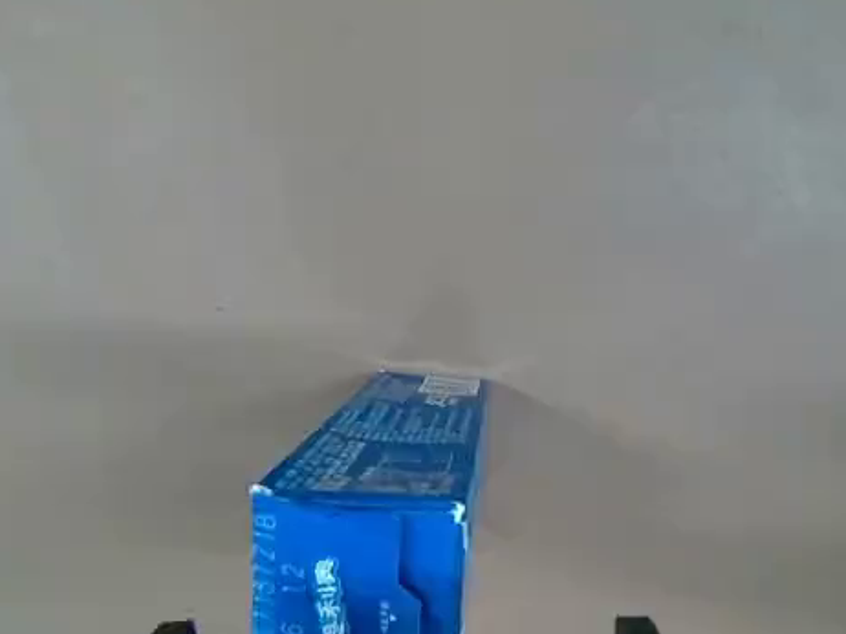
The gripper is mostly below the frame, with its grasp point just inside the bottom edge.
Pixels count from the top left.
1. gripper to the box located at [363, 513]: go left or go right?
left
